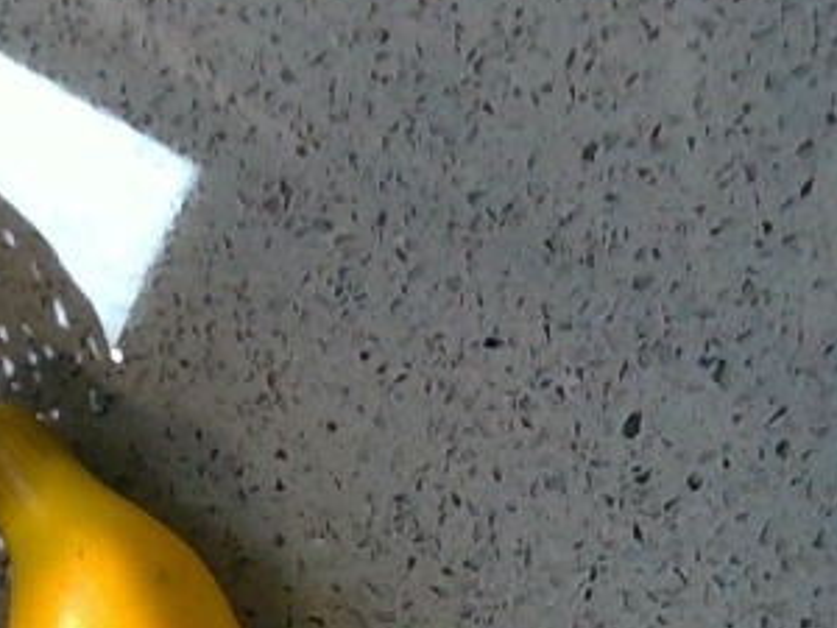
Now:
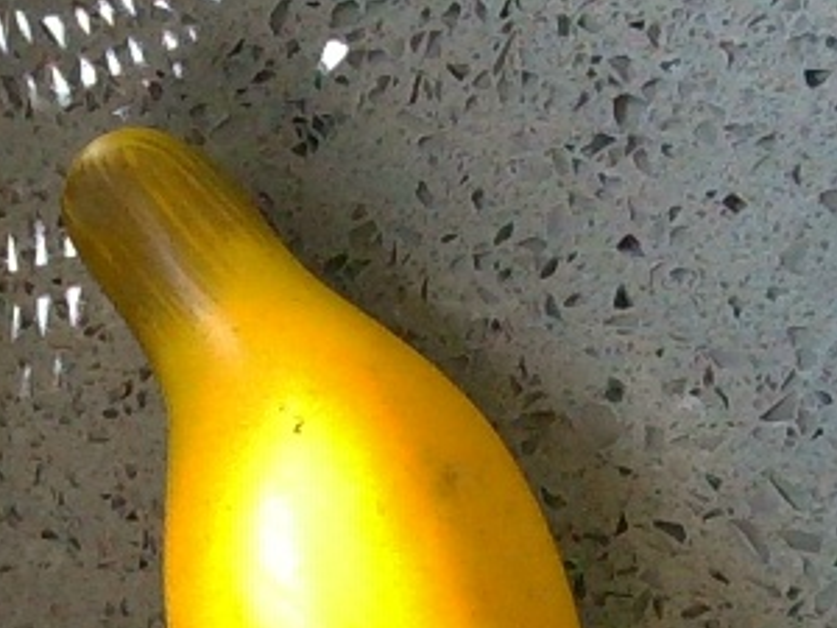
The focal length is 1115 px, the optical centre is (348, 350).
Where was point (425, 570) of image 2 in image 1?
[148, 625]
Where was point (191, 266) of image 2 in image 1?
[24, 476]
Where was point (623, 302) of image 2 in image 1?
[280, 487]
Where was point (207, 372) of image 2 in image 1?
[34, 535]
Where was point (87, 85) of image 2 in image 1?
out of view
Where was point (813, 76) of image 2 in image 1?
[364, 356]
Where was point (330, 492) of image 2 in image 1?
[98, 588]
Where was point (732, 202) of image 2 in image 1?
[331, 426]
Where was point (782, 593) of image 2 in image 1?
out of view
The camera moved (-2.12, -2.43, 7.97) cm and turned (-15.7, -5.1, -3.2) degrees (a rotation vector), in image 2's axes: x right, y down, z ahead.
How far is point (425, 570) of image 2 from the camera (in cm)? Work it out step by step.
In image 1: (148, 625)
Lens distortion: small
With the camera's turn undone = (148, 625) rotated by (15.7, 5.1, 3.2) degrees = (248, 304)
Parallax in y = 304 − 570 = -266 px
Pixels from centre = 304 − 350 = -46 px
Depth = (focal length × move down − pixels from centre × move ahead) ÷ parallax = (1115 × (-2.43) − (-46) × 7.97) ÷ (-266) = (-2709.45 − (-366.62)) ÷ (-266) = -2342.83 ÷ (-266) = 8.8 cm
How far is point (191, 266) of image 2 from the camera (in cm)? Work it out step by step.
In image 1: (24, 476)
Lens distortion: small
With the camera's turn undone = (24, 476) rotated by (15.7, 5.1, 3.2) degrees = (129, 153)
Parallax in y = 153 − 266 = -113 px
Pixels from centre = 153 − 350 = -197 px
Depth = (focal length × move down − pixels from centre × move ahead) ÷ parallax = (1115 × (-2.43) − (-197) × 7.97) ÷ (-113) = (-2709.45 − (-1570.09)) ÷ (-113) = -1139.36 ÷ (-113) = 10.1 cm
